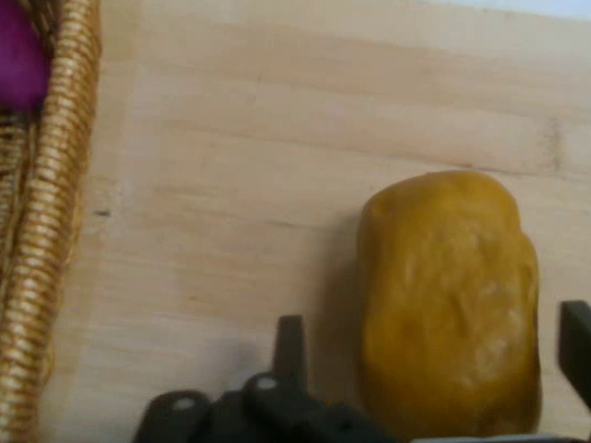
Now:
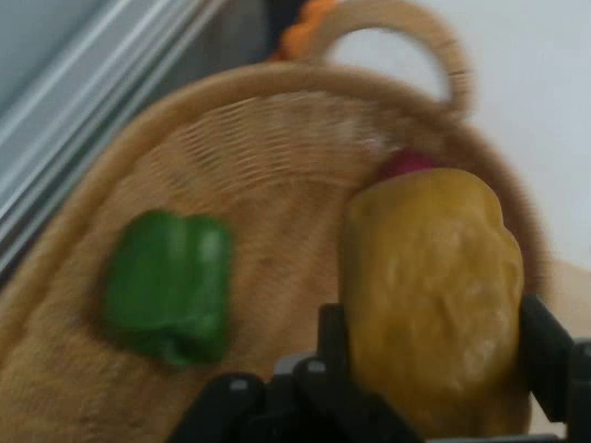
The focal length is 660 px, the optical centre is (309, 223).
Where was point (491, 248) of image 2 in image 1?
moved
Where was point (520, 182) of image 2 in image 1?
out of view
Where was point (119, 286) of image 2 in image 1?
out of view
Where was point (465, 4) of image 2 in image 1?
out of view
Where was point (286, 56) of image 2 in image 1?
out of view
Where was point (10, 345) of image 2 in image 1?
out of view
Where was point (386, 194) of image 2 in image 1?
moved
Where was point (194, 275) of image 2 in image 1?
out of view
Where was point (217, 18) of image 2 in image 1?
out of view
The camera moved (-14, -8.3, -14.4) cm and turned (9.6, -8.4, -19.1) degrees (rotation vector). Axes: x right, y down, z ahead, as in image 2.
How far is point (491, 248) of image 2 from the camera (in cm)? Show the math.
In image 1: it moved, so can't triangulate
Depth by eye ≈ 17.1 cm
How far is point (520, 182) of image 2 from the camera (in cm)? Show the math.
In image 1: out of view, so can't triangulate
Depth by eye ≈ 37.8 cm
